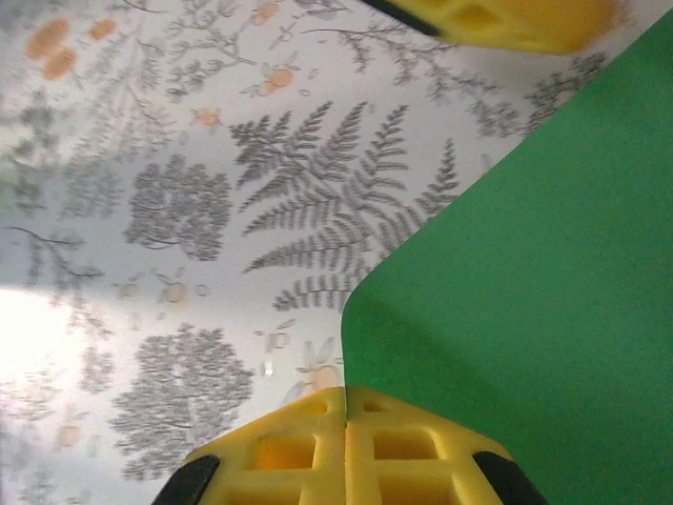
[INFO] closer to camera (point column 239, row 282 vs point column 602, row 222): point column 602, row 222
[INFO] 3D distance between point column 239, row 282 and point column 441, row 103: 4.6 in
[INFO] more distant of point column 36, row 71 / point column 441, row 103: point column 36, row 71
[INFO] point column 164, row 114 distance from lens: 9.2 in
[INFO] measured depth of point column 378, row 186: 6.8 in
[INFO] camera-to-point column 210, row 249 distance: 7.3 in
